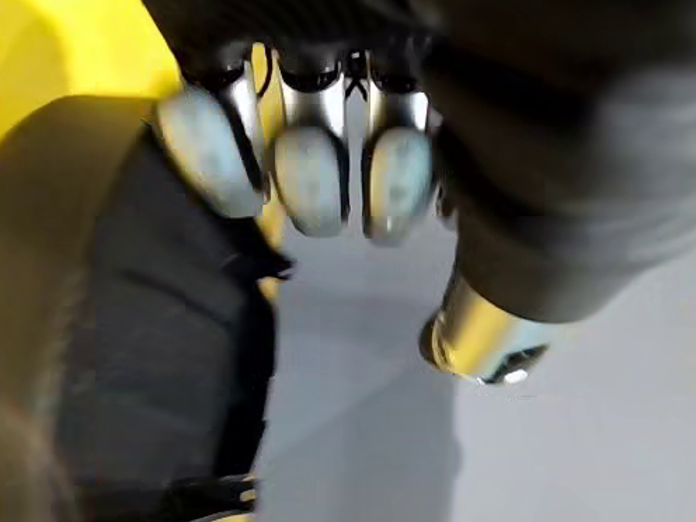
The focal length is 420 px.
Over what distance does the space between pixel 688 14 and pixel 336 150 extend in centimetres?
8.2

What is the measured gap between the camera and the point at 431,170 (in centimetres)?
10.0

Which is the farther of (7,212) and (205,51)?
(7,212)

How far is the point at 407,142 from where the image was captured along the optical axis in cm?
10.2

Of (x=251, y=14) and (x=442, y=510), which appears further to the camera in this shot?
(x=442, y=510)

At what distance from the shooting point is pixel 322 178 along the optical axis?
111mm

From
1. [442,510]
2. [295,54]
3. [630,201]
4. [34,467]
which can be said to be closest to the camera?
[630,201]

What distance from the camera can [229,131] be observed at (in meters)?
0.108

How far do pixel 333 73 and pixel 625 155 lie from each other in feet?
0.218

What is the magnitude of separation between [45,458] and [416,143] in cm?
14.6

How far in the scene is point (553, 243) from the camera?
70mm

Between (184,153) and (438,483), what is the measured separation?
27.69 inches

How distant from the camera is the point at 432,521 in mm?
645

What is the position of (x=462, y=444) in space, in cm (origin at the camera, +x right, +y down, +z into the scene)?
(19.1, 30.6, 67.5)

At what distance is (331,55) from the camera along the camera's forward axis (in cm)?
8.9

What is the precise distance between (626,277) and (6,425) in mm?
175

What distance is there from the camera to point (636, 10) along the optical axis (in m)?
0.040

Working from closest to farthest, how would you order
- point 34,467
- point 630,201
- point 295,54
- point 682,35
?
1. point 682,35
2. point 630,201
3. point 295,54
4. point 34,467

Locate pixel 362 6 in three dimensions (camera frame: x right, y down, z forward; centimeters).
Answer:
(0.2, -3.8, 6.7)

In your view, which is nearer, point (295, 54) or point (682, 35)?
point (682, 35)

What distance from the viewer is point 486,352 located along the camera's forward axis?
144 millimetres

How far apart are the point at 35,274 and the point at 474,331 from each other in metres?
0.144

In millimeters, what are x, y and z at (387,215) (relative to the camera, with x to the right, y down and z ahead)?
(11, -12, 112)
